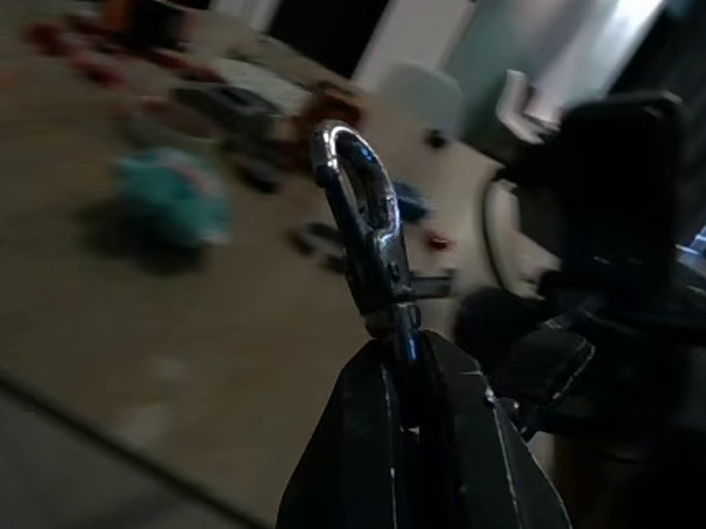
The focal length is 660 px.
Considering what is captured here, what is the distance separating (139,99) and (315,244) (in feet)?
0.78

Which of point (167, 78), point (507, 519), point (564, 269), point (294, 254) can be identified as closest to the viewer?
point (507, 519)

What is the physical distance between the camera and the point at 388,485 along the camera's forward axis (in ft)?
0.23

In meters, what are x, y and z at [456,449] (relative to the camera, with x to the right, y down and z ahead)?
(0.012, 0.021, 0.073)

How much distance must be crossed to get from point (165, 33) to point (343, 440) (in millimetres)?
779

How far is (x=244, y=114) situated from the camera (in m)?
0.64

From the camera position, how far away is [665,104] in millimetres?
225

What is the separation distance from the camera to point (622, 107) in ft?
0.76

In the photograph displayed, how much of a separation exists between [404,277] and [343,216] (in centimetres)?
1.4

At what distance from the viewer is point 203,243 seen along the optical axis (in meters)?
0.42

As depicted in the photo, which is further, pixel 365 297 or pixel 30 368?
pixel 30 368

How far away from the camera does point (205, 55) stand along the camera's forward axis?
2.810ft

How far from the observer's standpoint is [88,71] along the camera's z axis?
0.62 meters

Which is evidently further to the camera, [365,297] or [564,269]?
[564,269]

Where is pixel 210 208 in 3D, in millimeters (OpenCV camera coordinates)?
(-92, -36, 429)

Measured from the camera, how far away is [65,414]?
0.28m

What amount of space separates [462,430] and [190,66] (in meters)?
0.77

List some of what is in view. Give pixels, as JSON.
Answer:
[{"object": "carabiner", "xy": [367, 215]}]
